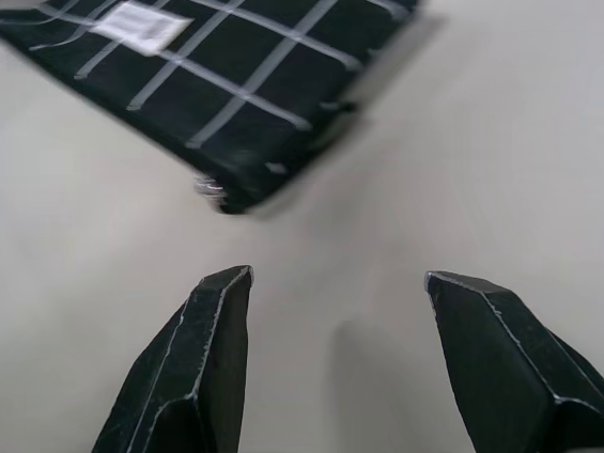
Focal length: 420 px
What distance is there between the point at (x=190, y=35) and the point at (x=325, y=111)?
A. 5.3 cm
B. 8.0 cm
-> B
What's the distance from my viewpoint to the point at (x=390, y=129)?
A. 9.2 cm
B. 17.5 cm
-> B
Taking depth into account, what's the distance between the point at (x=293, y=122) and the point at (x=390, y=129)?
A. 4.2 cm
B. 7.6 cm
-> A
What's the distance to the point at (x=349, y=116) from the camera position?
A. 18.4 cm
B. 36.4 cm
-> A
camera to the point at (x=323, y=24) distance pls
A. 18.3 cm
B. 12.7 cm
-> A
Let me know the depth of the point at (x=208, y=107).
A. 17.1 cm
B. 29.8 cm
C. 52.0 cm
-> A
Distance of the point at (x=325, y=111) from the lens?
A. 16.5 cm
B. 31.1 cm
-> A
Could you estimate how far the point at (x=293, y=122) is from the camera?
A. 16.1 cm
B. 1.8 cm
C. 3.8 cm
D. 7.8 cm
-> A
